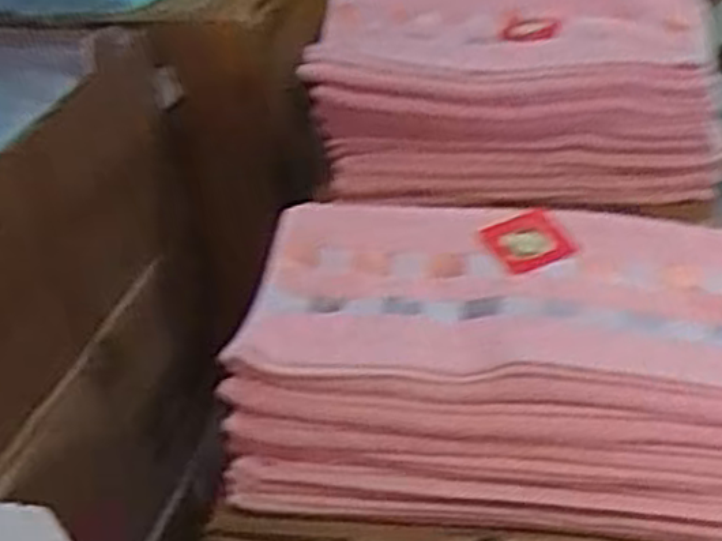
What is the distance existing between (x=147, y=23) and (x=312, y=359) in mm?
446

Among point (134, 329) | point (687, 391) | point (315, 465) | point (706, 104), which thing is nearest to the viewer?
point (687, 391)

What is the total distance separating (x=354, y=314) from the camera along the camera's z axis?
0.608 m

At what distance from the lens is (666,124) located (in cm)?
80.4

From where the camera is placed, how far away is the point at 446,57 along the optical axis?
2.759 feet

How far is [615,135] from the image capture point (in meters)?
0.817

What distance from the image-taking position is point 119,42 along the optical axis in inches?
34.37

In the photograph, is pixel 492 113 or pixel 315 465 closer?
pixel 315 465

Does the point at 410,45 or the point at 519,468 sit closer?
the point at 519,468

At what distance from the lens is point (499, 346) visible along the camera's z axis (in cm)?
54.4

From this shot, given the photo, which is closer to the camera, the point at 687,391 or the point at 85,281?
the point at 687,391

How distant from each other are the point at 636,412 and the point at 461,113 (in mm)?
377

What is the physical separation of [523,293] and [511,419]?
9.6 centimetres

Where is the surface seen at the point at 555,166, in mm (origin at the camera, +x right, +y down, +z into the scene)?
(169, -90, 841)

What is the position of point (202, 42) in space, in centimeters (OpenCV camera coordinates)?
(-14.1, -20.2, 86.9)

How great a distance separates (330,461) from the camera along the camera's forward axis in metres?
0.572

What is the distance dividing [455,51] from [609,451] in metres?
0.430

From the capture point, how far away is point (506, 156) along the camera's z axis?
2.770ft

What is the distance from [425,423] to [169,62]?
48.4 centimetres

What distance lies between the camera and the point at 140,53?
881 millimetres

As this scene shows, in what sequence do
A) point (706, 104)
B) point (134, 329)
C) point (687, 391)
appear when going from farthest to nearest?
point (134, 329) → point (706, 104) → point (687, 391)

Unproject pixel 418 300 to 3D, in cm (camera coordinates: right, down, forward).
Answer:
(3.7, 1.9, 61.0)

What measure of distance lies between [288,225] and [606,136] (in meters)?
0.304
